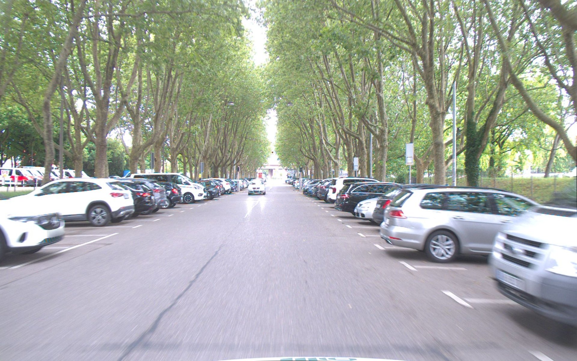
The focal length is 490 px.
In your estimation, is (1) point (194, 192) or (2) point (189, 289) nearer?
(2) point (189, 289)

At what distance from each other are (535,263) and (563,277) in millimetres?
470

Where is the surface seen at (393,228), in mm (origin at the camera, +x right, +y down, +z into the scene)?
(2015, 970, 9759)

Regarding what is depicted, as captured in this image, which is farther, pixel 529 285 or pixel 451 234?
pixel 451 234

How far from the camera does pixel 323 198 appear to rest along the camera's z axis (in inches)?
1266

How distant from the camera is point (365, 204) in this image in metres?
17.4

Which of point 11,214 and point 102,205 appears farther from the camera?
point 102,205

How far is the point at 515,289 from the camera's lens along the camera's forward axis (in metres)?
5.37

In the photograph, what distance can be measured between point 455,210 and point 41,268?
25.4 feet

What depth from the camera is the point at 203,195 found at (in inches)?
1251

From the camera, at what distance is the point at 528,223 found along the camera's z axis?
534 cm

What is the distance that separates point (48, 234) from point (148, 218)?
1056 centimetres

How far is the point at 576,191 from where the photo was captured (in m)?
5.65

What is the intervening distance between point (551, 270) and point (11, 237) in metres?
8.47

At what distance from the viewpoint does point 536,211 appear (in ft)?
18.2

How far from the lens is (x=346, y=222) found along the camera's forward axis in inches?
697

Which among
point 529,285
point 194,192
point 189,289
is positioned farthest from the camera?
point 194,192

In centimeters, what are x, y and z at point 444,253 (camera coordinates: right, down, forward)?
(296, 141, 947)

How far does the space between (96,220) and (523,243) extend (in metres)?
14.4

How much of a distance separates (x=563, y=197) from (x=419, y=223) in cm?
398

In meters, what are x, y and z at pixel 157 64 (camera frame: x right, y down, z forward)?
(-6.76, -5.37, 24.19)

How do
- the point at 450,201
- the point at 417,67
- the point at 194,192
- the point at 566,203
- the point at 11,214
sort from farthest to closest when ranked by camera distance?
the point at 194,192 > the point at 417,67 > the point at 450,201 > the point at 11,214 > the point at 566,203

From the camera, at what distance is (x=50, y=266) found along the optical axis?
8.73m
